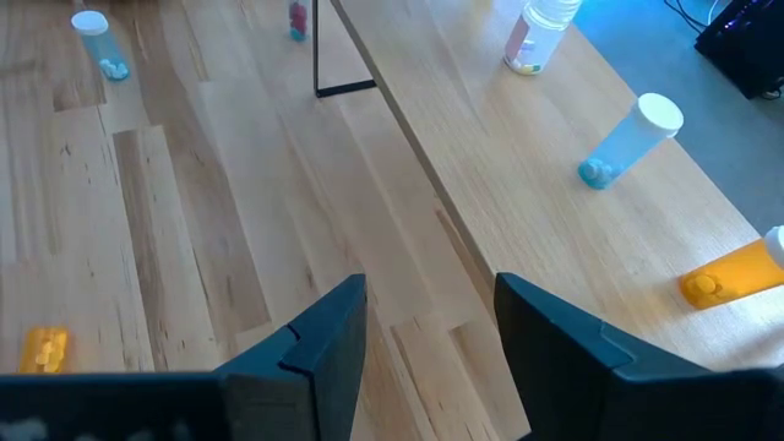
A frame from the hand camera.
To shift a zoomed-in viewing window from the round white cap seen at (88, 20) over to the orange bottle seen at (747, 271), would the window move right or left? right
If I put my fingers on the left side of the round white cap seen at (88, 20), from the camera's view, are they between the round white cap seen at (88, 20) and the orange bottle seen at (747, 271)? no
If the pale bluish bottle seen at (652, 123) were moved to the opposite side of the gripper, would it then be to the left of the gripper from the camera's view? yes
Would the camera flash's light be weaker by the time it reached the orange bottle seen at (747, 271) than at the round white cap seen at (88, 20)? no
